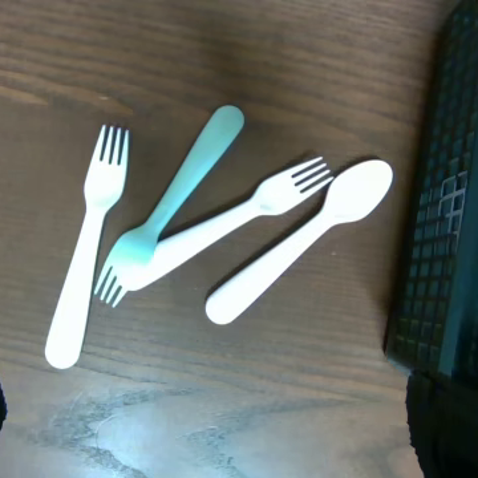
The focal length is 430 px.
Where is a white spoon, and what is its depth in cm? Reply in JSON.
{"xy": [360, 186], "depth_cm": 30.0}
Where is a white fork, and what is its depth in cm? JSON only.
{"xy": [109, 163], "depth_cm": 29.5}
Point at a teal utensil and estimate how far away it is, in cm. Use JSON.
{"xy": [130, 256], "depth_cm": 28.4}
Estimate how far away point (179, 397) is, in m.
0.285
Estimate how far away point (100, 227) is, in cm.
29.1
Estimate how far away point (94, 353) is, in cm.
28.5
